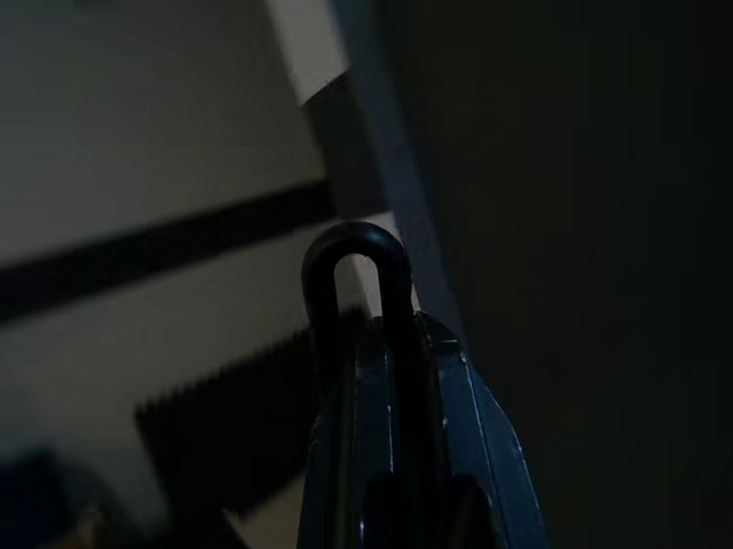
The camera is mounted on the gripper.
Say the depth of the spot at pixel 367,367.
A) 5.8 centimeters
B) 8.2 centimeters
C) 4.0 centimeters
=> B
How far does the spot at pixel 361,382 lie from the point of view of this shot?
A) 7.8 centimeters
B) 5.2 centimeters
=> A
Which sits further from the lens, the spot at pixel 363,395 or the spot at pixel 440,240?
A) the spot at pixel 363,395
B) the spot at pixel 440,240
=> B
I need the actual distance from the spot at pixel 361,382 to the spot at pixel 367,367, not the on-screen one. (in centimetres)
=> 0.4 centimeters
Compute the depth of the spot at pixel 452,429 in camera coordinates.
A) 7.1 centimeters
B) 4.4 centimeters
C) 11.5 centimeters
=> A
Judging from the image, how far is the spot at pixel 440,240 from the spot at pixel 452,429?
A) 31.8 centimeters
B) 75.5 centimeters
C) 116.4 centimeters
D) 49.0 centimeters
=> B
